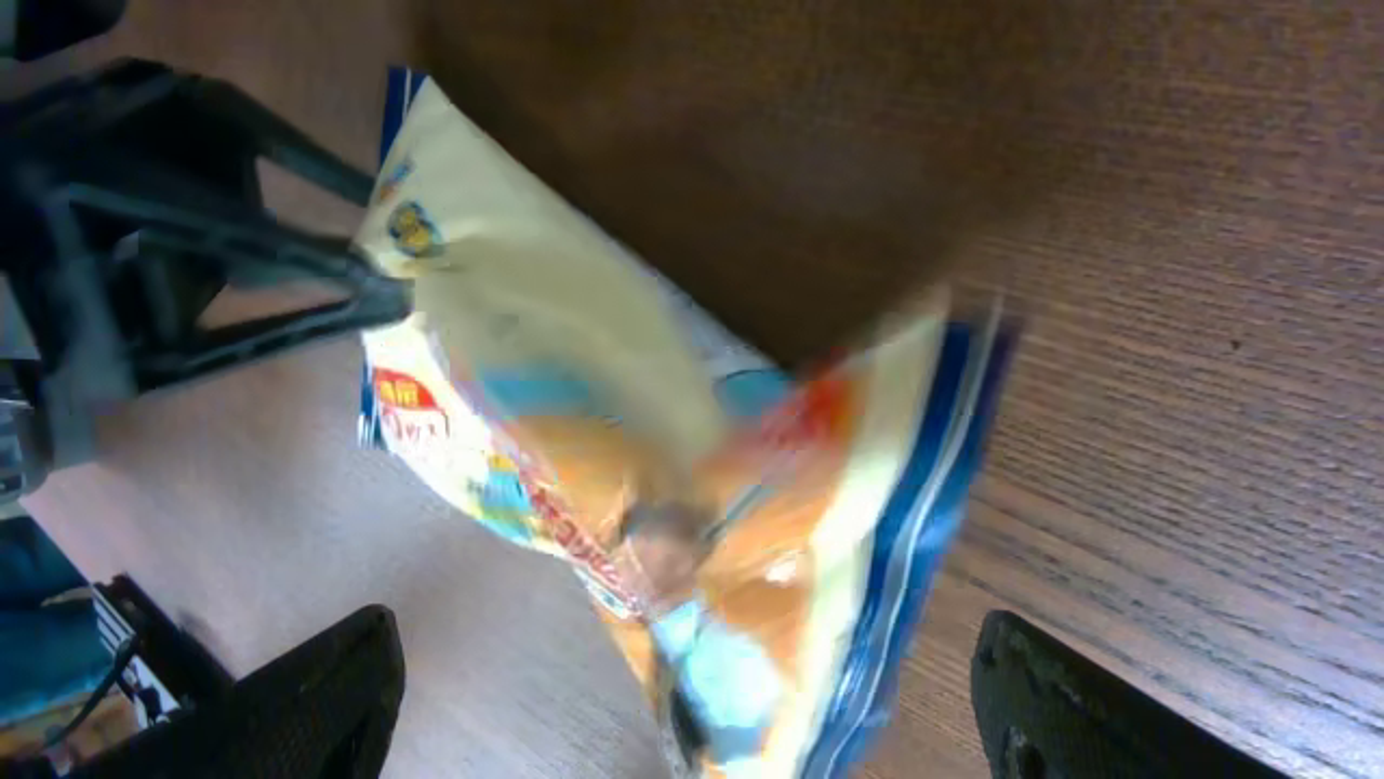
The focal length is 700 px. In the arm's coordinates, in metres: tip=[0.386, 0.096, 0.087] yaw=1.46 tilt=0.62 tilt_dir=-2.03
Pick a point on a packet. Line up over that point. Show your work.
Packet: at (742, 496)
Spot straight below the gripper: (895, 464)
Error right in the picture ≈ -0.029 m
Error up in the picture ≈ -0.007 m
Picture right, in the arm's axes = (cos(yaw), sin(yaw)) = (cos(1.46), sin(1.46)) = (0.111, 0.994)
Picture up, in the arm's axes = (-sin(yaw), cos(yaw)) = (-0.994, 0.111)
Move = error right × picture right + error up × picture up = -0.029 × (0.111, 0.994) + (-0.007) × (-0.994, 0.111) = (0.004, -0.030) m
Target = tip + move = (0.386, 0.096) + (0.004, -0.030) = (0.390, 0.066) m
Length of the move = √(0.004² + (-0.030)²) = 0.030 m
Lined up to begin with (within 0.02 m)? 0.030 ≥ 0.02, so no
